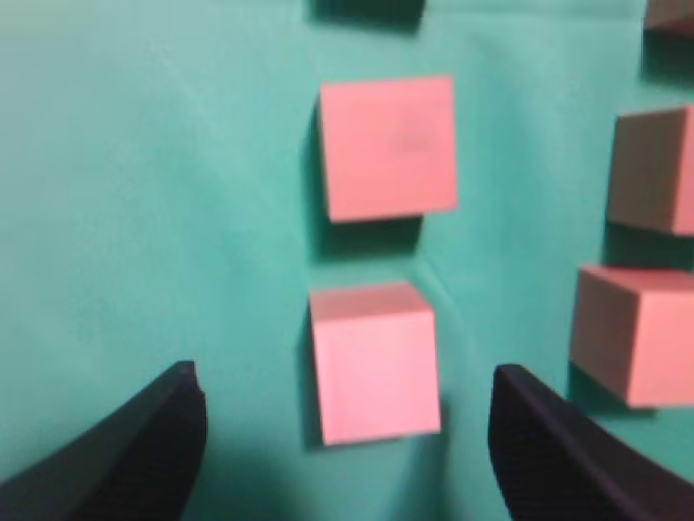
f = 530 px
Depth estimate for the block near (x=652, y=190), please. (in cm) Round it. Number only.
14
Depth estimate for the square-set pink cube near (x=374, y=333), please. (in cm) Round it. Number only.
13
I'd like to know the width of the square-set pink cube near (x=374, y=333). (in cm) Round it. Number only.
3
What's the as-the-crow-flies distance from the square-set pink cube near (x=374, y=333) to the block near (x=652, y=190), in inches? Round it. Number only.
3
